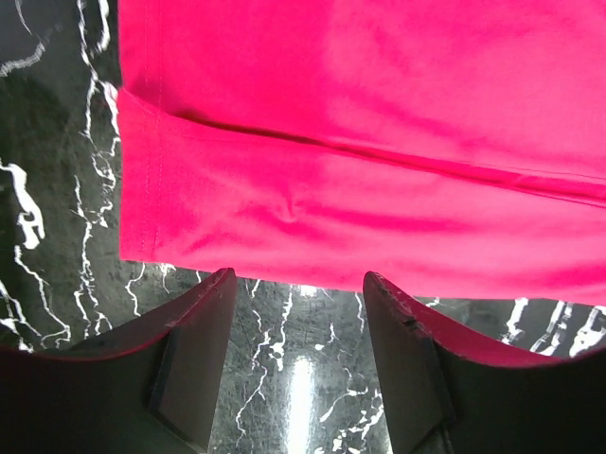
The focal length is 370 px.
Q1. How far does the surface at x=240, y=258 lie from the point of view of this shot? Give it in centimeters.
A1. 24

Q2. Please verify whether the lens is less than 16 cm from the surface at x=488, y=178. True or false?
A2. false

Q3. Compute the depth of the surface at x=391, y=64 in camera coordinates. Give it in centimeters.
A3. 20

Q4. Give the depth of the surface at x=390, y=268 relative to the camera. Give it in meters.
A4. 0.25

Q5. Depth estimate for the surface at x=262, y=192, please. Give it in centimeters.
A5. 22

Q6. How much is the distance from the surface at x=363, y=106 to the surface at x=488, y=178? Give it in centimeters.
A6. 10

